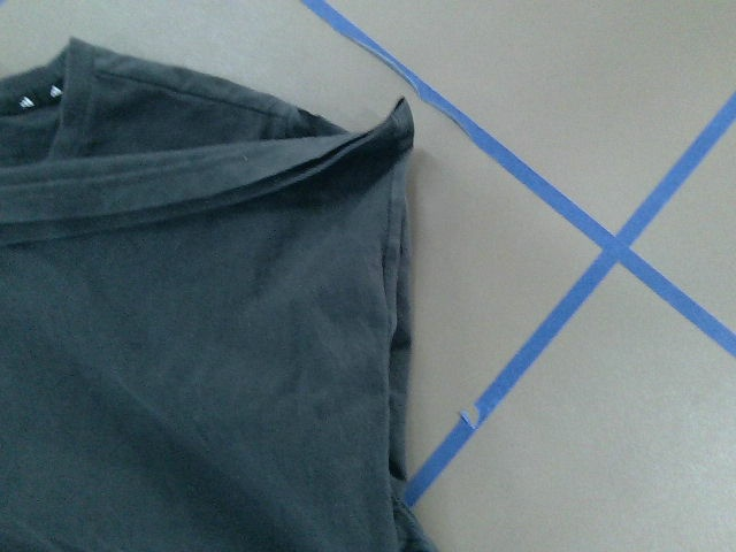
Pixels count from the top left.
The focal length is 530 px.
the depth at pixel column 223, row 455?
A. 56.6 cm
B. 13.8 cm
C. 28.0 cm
C
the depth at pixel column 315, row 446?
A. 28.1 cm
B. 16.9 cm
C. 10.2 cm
A
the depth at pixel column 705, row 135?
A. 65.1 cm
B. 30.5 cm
B
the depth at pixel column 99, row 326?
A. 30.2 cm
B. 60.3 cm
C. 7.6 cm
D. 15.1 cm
A
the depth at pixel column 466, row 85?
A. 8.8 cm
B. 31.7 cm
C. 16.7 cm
B
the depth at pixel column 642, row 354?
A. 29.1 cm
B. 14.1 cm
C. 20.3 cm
A
